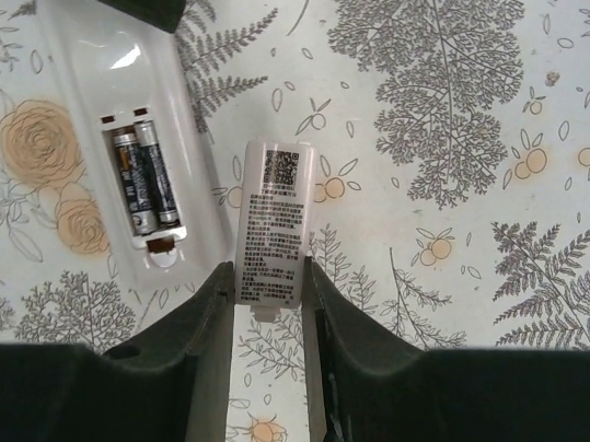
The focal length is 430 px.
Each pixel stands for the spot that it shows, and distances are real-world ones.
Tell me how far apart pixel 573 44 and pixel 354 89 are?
0.326 feet

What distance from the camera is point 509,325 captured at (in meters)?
0.225

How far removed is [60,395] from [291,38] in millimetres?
179

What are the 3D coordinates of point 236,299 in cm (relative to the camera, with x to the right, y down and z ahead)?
(-1.9, 2.6, 14.2)

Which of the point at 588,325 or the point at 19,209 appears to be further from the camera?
the point at 588,325

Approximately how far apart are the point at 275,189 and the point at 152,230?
0.068 metres

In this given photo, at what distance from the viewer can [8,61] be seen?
17.8 centimetres

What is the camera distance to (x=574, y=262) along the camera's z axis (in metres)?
0.219

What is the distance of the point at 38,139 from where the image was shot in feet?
0.611

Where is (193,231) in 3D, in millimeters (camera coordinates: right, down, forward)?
(-47, 5, 194)

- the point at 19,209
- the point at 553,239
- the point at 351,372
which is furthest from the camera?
the point at 553,239

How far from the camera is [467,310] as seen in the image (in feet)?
0.726

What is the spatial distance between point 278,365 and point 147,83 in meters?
0.149

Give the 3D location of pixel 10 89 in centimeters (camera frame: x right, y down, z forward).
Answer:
(-12.5, -5.8, 18.0)

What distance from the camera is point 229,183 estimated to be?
0.648 feet

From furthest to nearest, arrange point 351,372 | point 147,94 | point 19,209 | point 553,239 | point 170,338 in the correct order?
point 553,239 > point 19,209 > point 147,94 > point 170,338 > point 351,372

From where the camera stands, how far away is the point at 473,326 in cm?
22.4

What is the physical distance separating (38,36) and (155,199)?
0.286 feet

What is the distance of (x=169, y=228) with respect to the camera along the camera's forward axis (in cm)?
18.1

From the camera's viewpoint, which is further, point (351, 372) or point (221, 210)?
point (221, 210)

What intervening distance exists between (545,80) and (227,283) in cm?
17.3

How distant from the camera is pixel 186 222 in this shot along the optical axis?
7.28 inches
